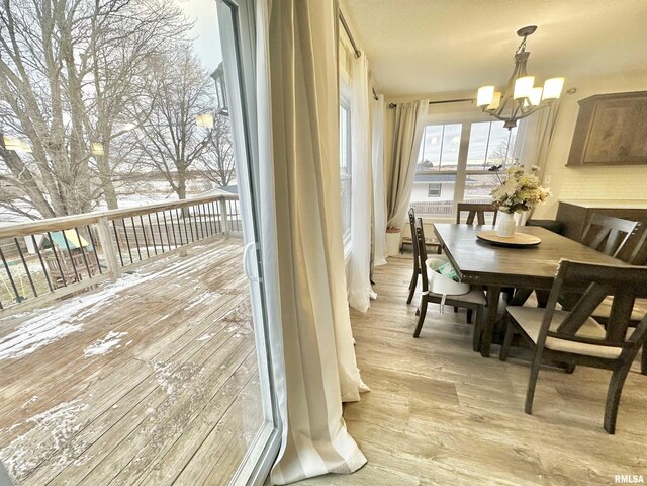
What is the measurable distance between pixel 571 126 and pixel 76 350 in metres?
5.62

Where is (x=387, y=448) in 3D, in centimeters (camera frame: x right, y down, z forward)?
(32, 103, 131)

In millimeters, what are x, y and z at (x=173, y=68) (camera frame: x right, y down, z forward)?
(-535, -622, 934)

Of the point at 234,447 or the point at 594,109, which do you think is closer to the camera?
the point at 234,447

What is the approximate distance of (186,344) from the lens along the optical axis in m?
1.86

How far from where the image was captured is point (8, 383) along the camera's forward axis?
4.47 feet

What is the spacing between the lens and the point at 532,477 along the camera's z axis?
3.85 feet

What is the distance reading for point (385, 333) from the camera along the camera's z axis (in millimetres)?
2232

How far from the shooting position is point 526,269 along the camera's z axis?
159 cm

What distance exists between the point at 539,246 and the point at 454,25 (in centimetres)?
190

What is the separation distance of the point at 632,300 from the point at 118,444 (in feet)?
7.86

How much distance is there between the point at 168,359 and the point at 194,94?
5.31 ft

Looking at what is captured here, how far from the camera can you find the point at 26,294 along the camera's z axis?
84 centimetres

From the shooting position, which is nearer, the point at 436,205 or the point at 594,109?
the point at 594,109

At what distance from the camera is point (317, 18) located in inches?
39.5

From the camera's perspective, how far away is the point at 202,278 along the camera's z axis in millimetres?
2299

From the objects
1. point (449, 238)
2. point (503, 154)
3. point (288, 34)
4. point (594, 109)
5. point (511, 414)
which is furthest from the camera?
point (503, 154)

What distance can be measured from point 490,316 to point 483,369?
0.36 metres

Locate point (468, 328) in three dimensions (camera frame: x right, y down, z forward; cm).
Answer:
(127, 74, 228)

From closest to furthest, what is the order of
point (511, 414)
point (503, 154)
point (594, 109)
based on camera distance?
point (511, 414) → point (594, 109) → point (503, 154)

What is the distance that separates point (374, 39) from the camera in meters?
2.32

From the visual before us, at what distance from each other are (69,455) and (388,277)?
303 cm

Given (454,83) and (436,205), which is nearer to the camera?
(454,83)
